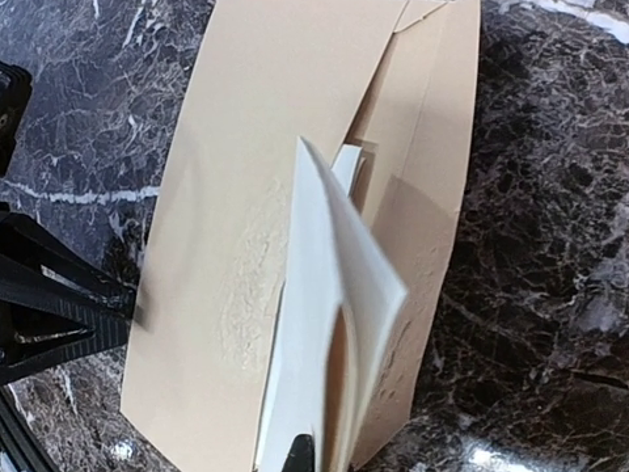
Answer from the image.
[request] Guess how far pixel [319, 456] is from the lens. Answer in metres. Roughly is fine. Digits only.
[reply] 0.08
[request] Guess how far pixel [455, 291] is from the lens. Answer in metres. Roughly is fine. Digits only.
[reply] 0.13
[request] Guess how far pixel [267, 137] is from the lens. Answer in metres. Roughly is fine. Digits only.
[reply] 0.16
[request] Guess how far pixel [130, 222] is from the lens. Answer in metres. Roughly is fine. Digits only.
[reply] 0.21
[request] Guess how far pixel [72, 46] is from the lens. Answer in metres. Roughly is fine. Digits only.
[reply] 0.27
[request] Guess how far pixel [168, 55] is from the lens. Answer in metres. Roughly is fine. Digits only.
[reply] 0.21
